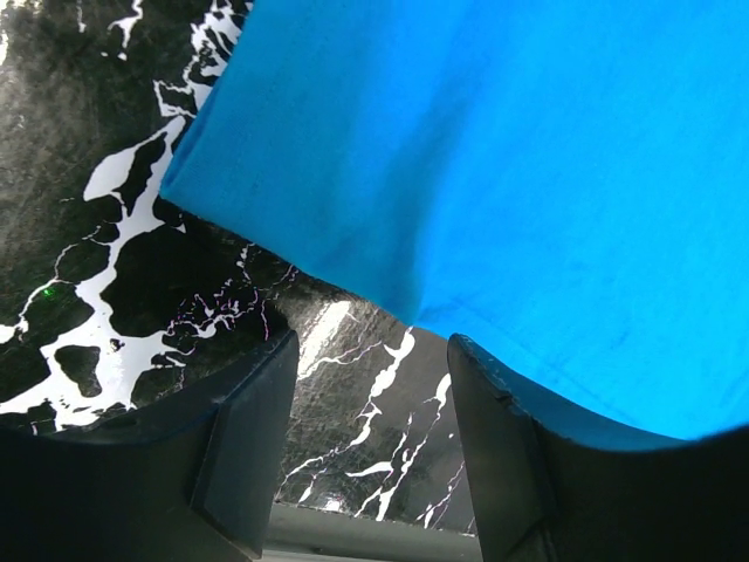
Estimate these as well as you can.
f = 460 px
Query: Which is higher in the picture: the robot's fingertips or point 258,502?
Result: the robot's fingertips
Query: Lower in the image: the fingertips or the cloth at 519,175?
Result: the fingertips
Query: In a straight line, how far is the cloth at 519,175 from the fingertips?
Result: 84mm
